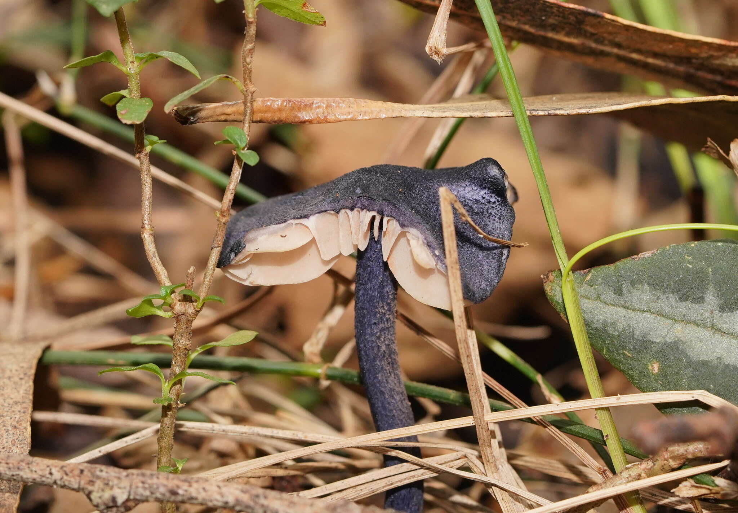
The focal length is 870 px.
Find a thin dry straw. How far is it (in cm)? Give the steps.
Position in the image: (467, 420)
Endpoints: (205, 472), (733, 405)
Apparent size = sqrt((733 - 205)**2 + (472 - 405)**2) = 532 px
True size ~ 5.8 cm
Distance from the camera = focal length * true size / apparent size = 870 * 5.8 / 532 = 9.5 cm
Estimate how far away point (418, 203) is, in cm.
8.9
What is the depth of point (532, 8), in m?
0.099
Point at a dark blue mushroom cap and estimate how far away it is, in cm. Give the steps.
Position in the image: (401, 207)
Endpoints: (238, 214), (514, 216)
Apparent size = sqrt((514 - 238)**2 + (216 - 214)**2) = 276 px
True size ~ 2.8 cm
Distance from the camera = focal length * true size / apparent size = 870 * 2.8 / 276 = 8.8 cm
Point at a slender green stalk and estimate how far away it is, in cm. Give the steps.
Position in the image: (315, 372)
Endpoints: (49, 350), (643, 452)
Apparent size = sqrt((643 - 49)**2 + (452 - 350)**2) = 603 px
True size ~ 7.5 cm
Distance from the camera = focal length * true size / apparent size = 870 * 7.5 / 603 = 10.8 cm
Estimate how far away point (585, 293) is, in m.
0.089
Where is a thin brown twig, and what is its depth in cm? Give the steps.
Position in the image: (141, 154)
Endpoints: (121, 7), (159, 282)
Apparent size = sqrt((159 - 121)**2 + (282 - 7)**2) = 278 px
True size ~ 2.8 cm
Distance from the camera = focal length * true size / apparent size = 870 * 2.8 / 278 = 8.8 cm
